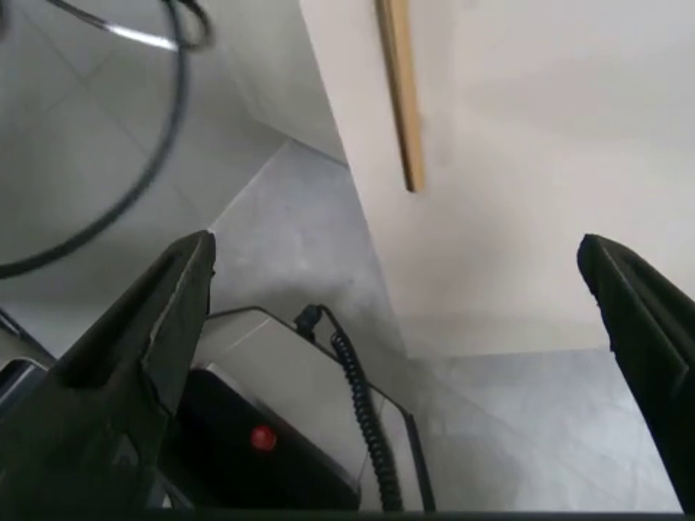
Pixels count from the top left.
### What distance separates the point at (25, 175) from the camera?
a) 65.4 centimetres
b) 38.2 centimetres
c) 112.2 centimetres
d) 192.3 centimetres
a

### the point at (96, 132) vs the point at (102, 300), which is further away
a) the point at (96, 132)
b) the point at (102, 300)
b

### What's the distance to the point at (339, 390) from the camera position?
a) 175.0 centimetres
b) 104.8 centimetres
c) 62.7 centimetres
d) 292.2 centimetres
c

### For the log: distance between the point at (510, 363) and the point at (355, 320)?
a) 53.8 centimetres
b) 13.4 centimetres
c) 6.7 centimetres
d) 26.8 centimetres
d

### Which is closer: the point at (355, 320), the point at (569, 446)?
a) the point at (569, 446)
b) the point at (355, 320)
a

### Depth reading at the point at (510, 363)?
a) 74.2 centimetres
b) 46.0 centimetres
a

